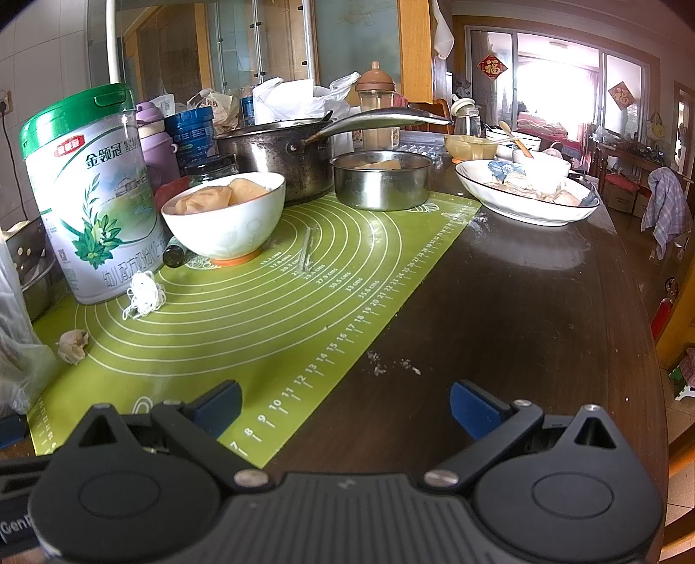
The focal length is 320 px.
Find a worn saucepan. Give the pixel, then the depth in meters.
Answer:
(278, 160), 0.406 meters

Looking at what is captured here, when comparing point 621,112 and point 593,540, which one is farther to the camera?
point 621,112

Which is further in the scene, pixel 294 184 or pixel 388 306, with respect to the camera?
pixel 294 184

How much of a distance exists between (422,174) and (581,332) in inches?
10.60

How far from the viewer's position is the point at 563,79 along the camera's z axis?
305.3 cm

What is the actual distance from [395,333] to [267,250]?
17.5cm

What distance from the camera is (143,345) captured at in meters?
0.228

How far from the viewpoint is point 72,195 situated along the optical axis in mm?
220

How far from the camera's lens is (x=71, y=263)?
25.1cm

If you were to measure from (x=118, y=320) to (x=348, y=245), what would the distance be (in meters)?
0.235

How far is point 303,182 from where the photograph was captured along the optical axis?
0.436 m

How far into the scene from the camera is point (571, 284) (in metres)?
0.279

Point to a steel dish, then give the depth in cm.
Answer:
(382, 180), 39.1 cm

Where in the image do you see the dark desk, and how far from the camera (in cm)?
(521, 313), 24.7 cm

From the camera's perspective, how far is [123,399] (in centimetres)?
18.4

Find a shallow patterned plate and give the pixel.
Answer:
(527, 195)

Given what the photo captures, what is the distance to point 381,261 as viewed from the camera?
0.318 m

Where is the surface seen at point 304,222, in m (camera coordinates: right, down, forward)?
(-0.064, -0.086, 0.396)

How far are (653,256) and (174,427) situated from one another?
9.927ft

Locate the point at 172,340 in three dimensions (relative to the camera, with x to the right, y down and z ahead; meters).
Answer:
(-0.140, 0.033, 0.233)

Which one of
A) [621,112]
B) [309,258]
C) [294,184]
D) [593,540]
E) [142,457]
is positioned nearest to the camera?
[593,540]
